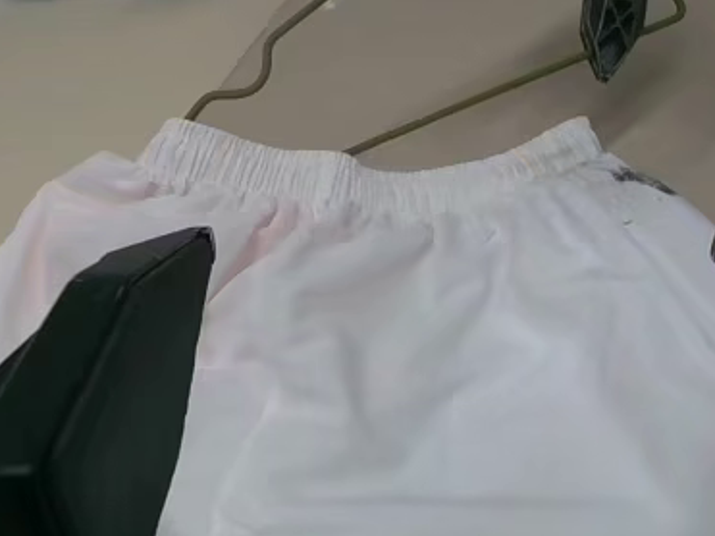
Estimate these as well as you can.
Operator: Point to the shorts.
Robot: [413, 328]
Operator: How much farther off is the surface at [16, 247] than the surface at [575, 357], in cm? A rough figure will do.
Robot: approx. 13 centimeters
